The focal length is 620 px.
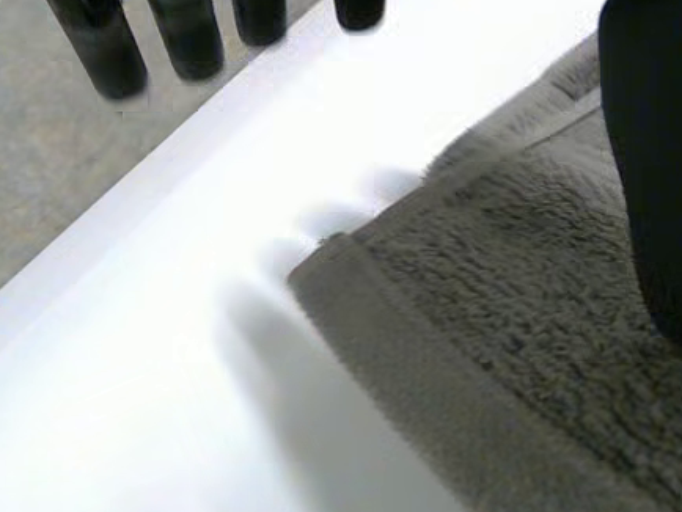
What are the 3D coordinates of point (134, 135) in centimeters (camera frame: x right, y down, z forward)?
(-18.3, -10.7, 55.5)

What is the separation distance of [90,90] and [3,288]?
0.180 meters

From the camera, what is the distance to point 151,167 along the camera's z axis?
0.524 meters

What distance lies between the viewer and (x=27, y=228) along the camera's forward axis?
537 mm

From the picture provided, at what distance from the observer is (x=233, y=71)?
0.570m

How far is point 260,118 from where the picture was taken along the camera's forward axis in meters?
0.461

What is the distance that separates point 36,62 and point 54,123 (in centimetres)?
5.0

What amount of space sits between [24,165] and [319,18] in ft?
0.927

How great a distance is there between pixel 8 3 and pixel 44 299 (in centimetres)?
23.8

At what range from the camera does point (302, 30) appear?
557 mm

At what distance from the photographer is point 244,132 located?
1.508 ft

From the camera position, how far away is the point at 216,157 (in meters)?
0.455

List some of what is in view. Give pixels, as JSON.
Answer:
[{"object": "towel", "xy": [626, 380]}]

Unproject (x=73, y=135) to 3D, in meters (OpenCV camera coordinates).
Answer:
(-0.227, -0.103, 0.534)

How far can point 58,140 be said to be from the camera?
0.530m
